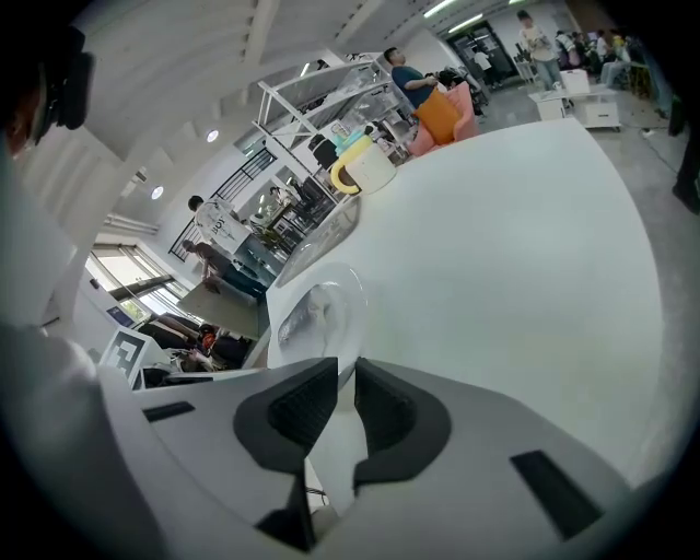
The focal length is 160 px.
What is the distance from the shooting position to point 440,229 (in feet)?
0.613

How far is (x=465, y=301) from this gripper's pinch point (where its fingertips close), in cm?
10.1

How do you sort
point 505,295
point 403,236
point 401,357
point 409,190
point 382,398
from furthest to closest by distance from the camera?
point 409,190 > point 403,236 > point 401,357 > point 505,295 > point 382,398

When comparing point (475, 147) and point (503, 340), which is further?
point (475, 147)

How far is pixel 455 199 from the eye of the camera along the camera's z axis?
197 millimetres

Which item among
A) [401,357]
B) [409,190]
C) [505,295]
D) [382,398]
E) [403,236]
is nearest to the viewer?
[382,398]

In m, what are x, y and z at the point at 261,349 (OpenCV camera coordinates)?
(-0.832, 0.704, 1.347)

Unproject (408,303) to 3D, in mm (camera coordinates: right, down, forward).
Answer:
(54, 30, 157)

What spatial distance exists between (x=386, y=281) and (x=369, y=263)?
0.194 ft

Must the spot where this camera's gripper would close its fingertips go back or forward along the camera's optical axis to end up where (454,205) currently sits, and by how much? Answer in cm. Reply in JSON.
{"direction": "forward", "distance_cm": 8.6}

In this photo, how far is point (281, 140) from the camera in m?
1.464

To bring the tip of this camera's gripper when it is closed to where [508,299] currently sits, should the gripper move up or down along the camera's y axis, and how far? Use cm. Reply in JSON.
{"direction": "up", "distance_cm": 3.4}

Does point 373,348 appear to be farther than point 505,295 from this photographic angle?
Yes

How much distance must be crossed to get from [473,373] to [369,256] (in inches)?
8.04

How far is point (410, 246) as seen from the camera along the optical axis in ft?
0.677

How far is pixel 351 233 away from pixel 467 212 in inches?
9.38

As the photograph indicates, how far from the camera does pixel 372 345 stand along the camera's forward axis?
15.5 centimetres

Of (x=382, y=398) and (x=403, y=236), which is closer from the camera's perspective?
(x=382, y=398)

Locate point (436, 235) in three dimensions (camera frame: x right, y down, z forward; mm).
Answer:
(99, -44, 184)

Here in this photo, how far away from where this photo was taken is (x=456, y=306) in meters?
0.121

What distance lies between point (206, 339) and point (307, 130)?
243.3cm

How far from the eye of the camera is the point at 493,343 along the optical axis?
0.085 meters

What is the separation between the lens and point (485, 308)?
0.103m

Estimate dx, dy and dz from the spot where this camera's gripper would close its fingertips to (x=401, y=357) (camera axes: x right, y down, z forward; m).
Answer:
(0.047, 0.016, 0.020)

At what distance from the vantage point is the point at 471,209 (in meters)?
0.166

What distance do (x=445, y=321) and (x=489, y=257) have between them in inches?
2.69

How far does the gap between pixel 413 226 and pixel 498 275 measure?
13.9cm
